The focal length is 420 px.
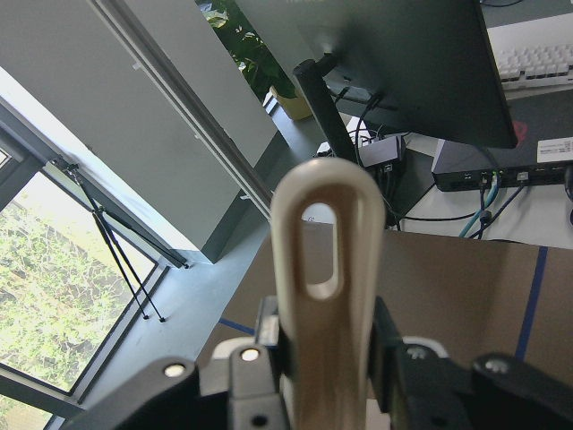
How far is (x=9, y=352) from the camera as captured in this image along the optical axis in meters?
1.78

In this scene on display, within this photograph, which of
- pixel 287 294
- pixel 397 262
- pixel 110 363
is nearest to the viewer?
pixel 287 294

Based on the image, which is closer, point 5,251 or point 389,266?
point 389,266

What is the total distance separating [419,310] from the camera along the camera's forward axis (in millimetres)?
584

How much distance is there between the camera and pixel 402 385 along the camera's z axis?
0.09 metres

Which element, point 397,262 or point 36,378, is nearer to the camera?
point 397,262

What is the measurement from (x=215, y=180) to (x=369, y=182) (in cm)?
197.8

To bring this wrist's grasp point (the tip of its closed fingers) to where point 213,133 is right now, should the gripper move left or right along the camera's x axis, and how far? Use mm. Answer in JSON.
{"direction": "left", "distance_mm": 139}

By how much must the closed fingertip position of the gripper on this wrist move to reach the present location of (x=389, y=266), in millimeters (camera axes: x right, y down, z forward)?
(138, 43, 495)

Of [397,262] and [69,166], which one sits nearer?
[397,262]

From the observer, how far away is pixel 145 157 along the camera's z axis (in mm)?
1749

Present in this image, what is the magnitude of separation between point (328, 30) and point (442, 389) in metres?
0.63

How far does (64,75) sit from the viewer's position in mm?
1478

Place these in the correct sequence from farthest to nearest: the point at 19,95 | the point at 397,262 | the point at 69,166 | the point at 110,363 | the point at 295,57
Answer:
1. the point at 110,363
2. the point at 69,166
3. the point at 19,95
4. the point at 295,57
5. the point at 397,262

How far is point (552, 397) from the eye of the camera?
9.0 cm

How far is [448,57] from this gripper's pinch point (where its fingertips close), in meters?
0.45

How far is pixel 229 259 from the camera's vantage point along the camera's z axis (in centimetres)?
207.2

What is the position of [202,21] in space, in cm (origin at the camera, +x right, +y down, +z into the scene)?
(-42.6, -90.8, 196.4)

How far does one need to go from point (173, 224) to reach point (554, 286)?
1622 millimetres

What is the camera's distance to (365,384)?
0.467 ft

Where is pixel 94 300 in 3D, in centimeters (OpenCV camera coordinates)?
(-96.6, 42.0, 203.1)

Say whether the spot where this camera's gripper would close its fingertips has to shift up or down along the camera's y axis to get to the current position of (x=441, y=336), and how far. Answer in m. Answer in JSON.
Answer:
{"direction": "down", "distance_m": 0.121}

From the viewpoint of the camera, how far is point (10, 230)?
1.73 meters

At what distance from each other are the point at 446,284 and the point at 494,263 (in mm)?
70

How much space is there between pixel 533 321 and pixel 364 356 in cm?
46.1

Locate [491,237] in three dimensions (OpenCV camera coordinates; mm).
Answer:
(315, 37, 663)

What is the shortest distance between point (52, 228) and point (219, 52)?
3.718ft
